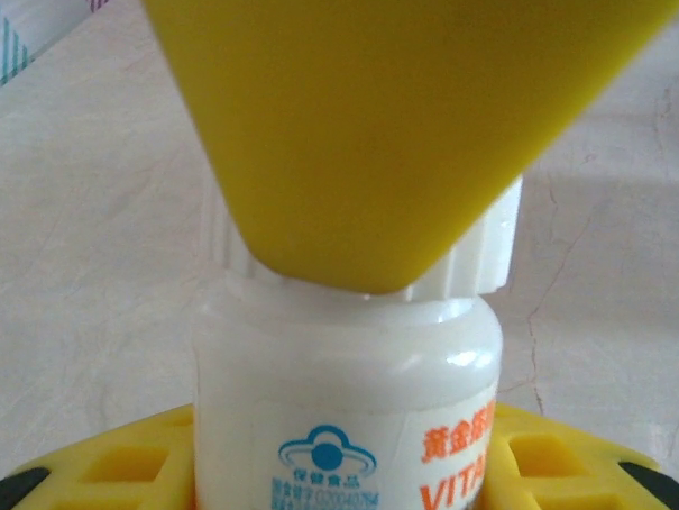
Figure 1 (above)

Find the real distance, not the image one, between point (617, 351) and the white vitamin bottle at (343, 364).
I get 24.3 centimetres.

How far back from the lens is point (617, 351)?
Somewhere near 23.8 centimetres.

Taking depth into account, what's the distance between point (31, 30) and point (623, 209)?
51.7 centimetres

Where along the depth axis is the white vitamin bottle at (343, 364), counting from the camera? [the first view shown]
About 5.0 centimetres from the camera.

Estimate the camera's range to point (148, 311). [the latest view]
Close to 25.4 centimetres.

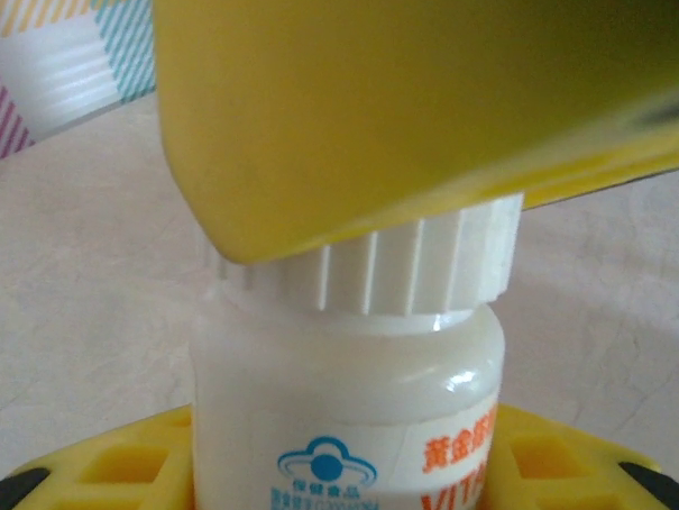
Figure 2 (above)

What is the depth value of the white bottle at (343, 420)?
It's about 5.0 centimetres away.

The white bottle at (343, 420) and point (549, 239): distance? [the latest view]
It's about 34.7 centimetres.

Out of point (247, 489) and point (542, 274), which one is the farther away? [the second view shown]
Point (542, 274) is deeper.

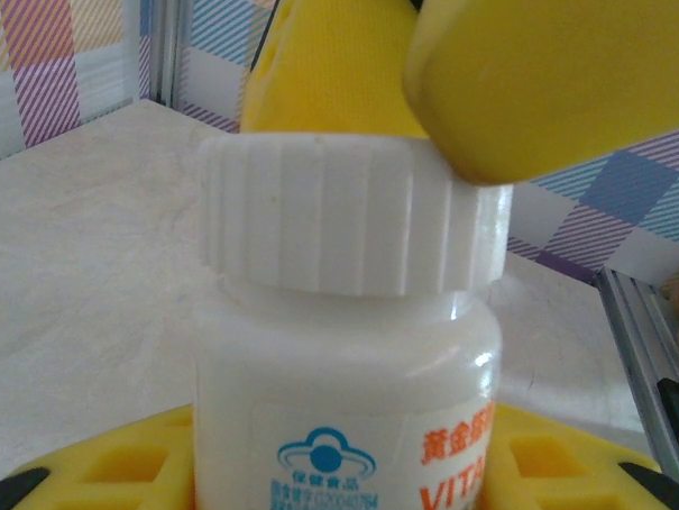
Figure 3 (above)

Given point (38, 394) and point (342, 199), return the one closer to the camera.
That's point (342, 199).

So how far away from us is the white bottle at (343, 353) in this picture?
Approximately 4.4 centimetres.

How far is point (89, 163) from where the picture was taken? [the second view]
I'd estimate 35.3 centimetres.

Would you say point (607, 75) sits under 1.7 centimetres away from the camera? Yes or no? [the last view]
no

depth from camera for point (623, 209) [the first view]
29.1 centimetres or so.

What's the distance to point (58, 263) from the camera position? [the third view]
The depth is 37.0 centimetres.

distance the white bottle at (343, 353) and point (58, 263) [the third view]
Roughly 40.6 centimetres.

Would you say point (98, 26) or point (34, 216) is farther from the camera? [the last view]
I'd go with point (98, 26).

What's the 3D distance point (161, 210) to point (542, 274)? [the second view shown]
It's about 28.9 centimetres.

